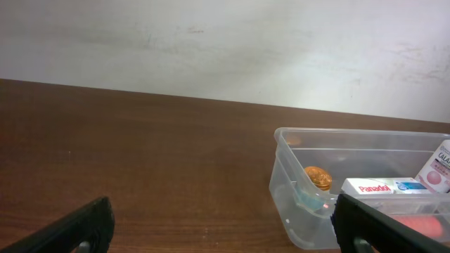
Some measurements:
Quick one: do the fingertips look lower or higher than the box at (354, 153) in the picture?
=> lower
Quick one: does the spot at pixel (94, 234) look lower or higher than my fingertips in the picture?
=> lower
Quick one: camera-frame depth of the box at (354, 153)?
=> 367 mm
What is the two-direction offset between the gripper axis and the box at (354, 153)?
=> 208 mm to the right and 128 mm down
